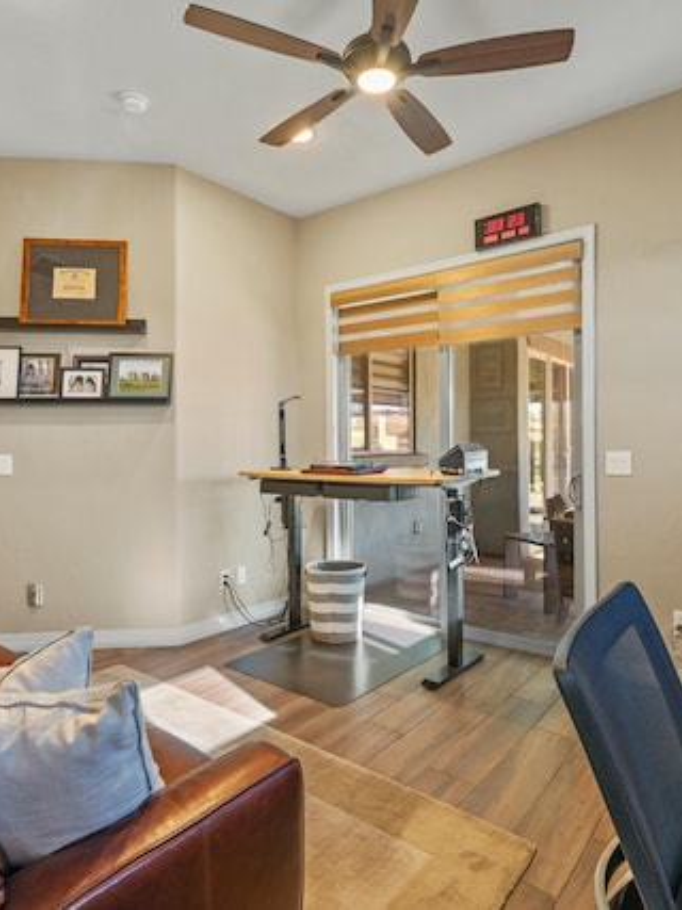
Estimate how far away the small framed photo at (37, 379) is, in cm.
338.5
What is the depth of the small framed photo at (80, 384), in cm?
340.4
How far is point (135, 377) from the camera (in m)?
3.467
